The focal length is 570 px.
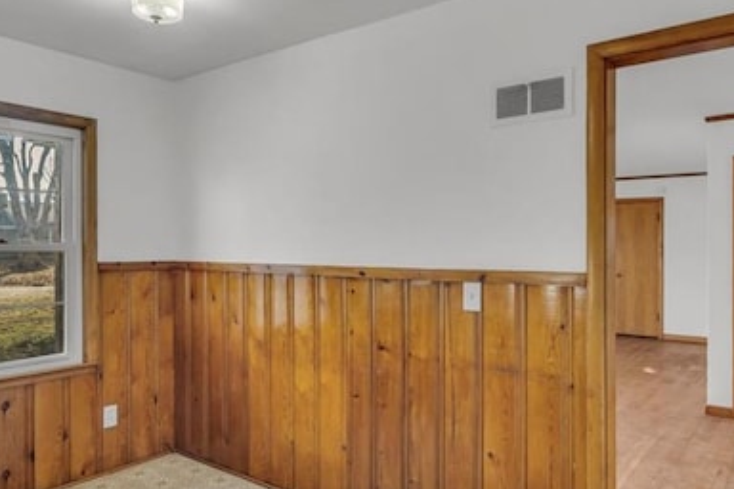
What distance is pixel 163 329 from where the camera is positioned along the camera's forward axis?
3631mm

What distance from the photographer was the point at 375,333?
2739 mm

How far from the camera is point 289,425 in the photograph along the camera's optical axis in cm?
307

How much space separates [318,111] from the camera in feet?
9.76

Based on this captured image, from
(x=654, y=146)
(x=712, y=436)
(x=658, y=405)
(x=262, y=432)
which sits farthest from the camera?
(x=654, y=146)

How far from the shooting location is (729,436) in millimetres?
4091

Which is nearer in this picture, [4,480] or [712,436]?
[4,480]

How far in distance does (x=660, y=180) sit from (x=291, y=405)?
695cm

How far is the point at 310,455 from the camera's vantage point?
298 cm

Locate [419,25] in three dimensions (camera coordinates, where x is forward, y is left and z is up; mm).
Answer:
(2604, -239, 1000)

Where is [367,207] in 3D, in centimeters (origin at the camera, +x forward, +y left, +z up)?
(279, 0, 18)

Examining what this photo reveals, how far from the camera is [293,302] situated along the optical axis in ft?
10.1

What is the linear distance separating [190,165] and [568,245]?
245 cm

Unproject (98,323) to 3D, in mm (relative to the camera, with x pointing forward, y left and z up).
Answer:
(3313, 1570, -463)

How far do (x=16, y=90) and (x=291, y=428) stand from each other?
2.31m

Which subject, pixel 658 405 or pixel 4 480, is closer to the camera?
pixel 4 480

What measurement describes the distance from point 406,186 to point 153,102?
1.93 meters

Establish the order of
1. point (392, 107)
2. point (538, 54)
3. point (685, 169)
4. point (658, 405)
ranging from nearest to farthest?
point (538, 54)
point (392, 107)
point (658, 405)
point (685, 169)

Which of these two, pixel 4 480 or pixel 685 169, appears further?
pixel 685 169

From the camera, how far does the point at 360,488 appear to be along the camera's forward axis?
2.79 meters

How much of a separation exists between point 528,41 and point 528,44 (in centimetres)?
2

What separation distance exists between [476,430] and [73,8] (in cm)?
258

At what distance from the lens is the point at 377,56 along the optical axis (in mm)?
2742
